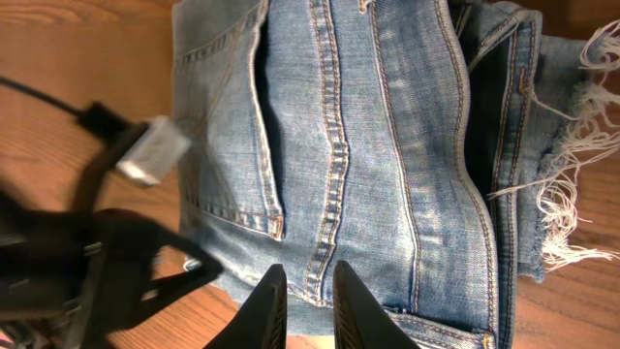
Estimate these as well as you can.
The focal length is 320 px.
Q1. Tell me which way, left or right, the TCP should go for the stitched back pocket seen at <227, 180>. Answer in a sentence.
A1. To bring the tool in line with the stitched back pocket seen at <227, 180>, nudge it left.

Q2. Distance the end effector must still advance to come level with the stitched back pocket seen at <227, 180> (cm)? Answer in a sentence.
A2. Moving straight along its axis, the tool tip reaches the level of the stitched back pocket seen at <227, 180> after 17.3cm.

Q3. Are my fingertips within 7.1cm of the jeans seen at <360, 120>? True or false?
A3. False

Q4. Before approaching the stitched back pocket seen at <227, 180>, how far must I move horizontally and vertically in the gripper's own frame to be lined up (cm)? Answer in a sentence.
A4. To line the gripper up with the stitched back pocket seen at <227, 180> in its own frame, it should move 7.0cm left and 4.8cm down.

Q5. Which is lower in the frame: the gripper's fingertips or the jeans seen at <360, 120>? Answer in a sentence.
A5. In the frame, the gripper's fingertips appear lower than the jeans seen at <360, 120>.

